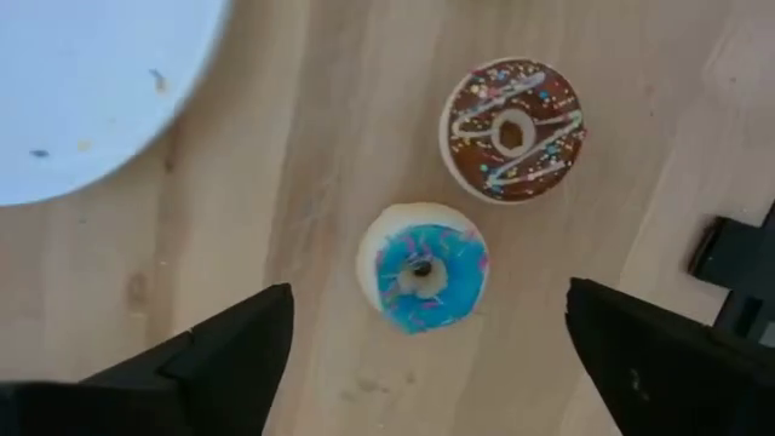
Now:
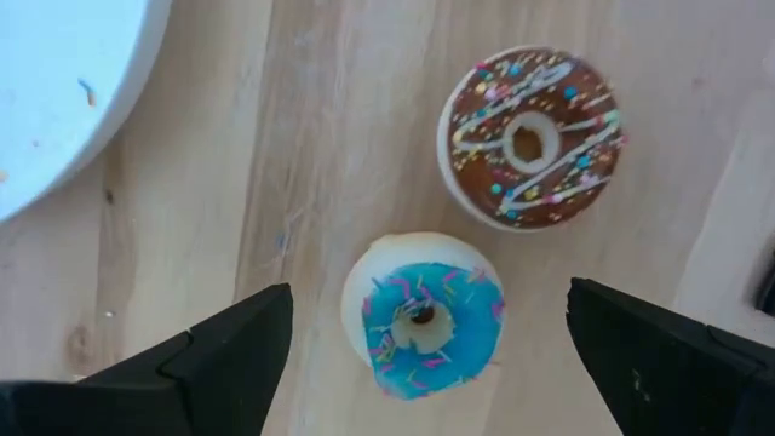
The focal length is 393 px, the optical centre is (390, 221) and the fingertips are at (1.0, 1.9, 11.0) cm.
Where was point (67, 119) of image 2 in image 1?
[140, 101]
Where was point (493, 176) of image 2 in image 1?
[482, 158]
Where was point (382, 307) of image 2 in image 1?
[391, 257]
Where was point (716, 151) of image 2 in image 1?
[661, 146]
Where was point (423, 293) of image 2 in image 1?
[424, 248]
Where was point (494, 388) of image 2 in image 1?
[480, 332]
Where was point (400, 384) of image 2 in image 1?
[403, 321]
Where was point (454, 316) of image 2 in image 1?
[448, 268]
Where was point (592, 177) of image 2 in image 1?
[559, 162]
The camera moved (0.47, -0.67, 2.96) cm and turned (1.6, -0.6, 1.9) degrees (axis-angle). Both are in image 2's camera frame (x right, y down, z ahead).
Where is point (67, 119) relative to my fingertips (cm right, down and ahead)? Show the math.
In image 1: (140, 101)
Lens distortion: small
Corrected for the turn = (140, 101) rotated by (-1.6, 0.6, -1.9) degrees = (144, 122)
Disparity in x = 144 - 67 = 77 px
Pixels from centre = 144 - 390 = -246 px
Depth = (focal length * move right - pixels from centre * move ahead) / disparity = (393 * 0.47 - (-246) * 2.96) / 77 = (184.71 - (-728.16)) / 77 = 912.87 / 77 = 11.9 cm
Right of the camera = (x - centre x) * depth / focal length = (67 - 390) * 11.9 / 393 = -9.8 cm
Down from the camera = (y - centre y) * depth / focal length = (119 - 221) * 11.9 / 393 = -3.1 cm
Offset = (right, down, depth) - fingertips = (-9.8, -3.1, 11.9) - (1.0, 1.9, 11.0) = (-10.8, -5.0, 0.9) cm
Between the fingers? no
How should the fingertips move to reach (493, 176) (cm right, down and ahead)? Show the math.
In image 1: (482, 158)
Lens distortion: small
Corrected for the turn = (482, 158) rotated by (-1.6, 0.6, -1.9) degrees = (484, 166)
Disparity in y = 166 - 176 = -10 px
Pixels from centre = 166 - 221 = -55 px
Depth = (focal length * move down - pixels from centre * move ahead) / disparity = (393 * (-0.67) - (-55) * 2.96) / (-10) = (-263.31 - (-162.8)) / (-10) = -100.51 / (-10) = 10.1 cm
Right of the camera = (x - centre x) * depth / focal length = (493 - 390) * 10.1 / 393 = 2.6 cm
Down from the camera = (y - centre y) * depth / focal length = (176 - 221) * 10.1 / 393 = -1.2 cm
Offset = (right, down, depth) - fingertips = (2.6, -1.2, 10.1) - (1.0, 1.9, 11.0) = (1.6, -3.1, -0.9) cm
Between the fingers? no
